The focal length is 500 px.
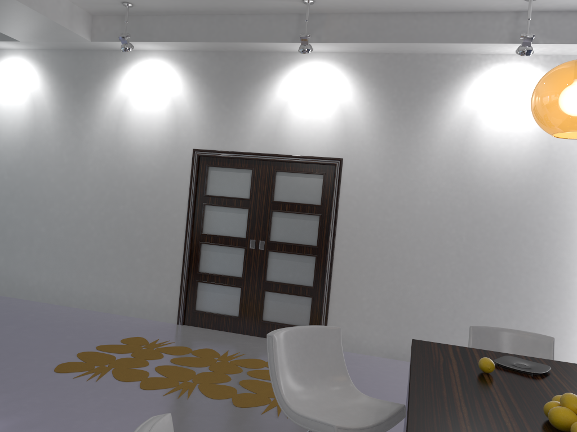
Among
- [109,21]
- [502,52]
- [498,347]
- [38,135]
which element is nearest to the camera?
[498,347]

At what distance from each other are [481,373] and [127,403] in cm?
241

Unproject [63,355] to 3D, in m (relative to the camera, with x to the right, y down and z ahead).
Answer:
(-1.97, 1.22, 4.36)

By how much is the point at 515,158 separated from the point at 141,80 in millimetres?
4282

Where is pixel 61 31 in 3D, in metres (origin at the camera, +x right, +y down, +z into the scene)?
(-2.54, -2.06, 5.58)

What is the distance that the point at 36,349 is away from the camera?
445 cm

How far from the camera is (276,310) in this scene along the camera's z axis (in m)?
5.57

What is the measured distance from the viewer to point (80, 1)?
17.8 feet

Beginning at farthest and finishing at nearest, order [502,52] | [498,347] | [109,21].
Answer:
[109,21], [502,52], [498,347]

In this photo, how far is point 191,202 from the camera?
580 cm

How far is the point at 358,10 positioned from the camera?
499cm

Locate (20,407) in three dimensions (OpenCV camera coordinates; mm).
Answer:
(-1743, 1248, 3250)

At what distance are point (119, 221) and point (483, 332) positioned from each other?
4396 millimetres

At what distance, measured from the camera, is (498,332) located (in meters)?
3.26

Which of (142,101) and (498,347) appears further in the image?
(142,101)

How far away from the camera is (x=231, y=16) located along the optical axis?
5403 mm

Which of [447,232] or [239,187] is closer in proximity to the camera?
[447,232]

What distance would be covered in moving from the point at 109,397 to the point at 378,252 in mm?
2953

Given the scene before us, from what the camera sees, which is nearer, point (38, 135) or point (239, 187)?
point (239, 187)

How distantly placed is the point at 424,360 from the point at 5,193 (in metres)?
6.03

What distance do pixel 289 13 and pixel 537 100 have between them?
12.2 ft

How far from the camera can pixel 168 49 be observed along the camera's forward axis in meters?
5.87

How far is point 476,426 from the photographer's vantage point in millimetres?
1652
